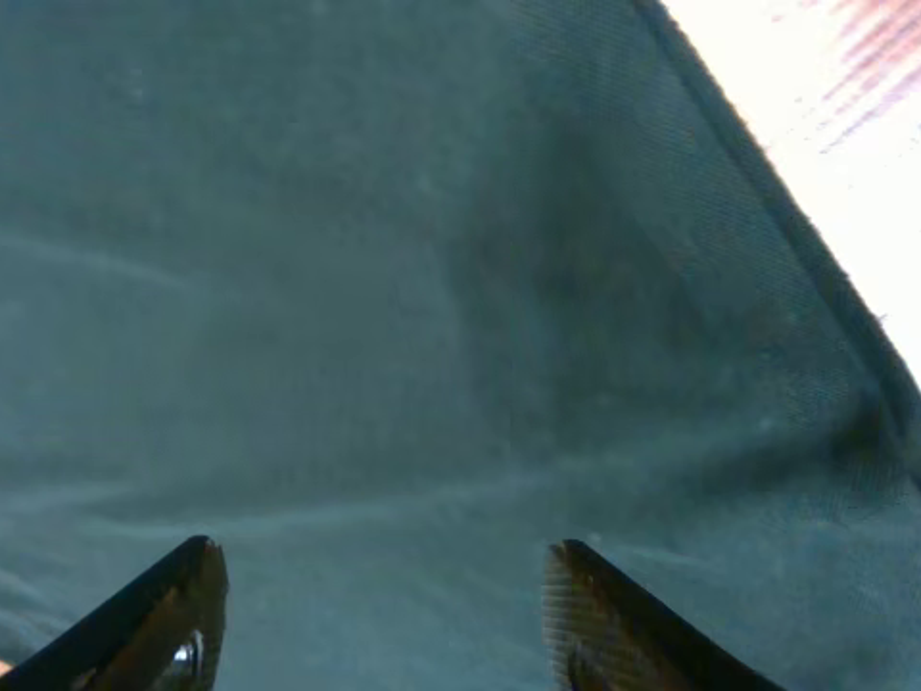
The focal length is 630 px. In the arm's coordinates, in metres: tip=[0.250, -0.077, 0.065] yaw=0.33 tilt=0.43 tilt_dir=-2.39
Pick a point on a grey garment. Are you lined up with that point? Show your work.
Grey garment: at (342, 285)
Where the gripper would land: (502, 326)
Offset right in the image ≈ -0.044 m
Offset up in the image ≈ 0.002 m
Image right, in the arm's axes = (cos(yaw), sin(yaw)) = (cos(0.33), sin(0.33)) = (0.946, 0.324)
Image up, in the arm's axes = (-sin(yaw), cos(yaw)) = (-0.324, 0.946)
Move = offset right × image right + offset up × image up = -0.044 × (0.946, 0.324) + 0.002 × (-0.324, 0.946) = (-0.042, -0.012) m
New position = tip + move = (0.250, -0.077) + (-0.042, -0.012) = (0.208, -0.089) m
Length of the move = √((-0.042)² + (-0.012)²) = 0.044 m
Lined up (within 0.02 m)? 0.044 ≥ 0.02, so no
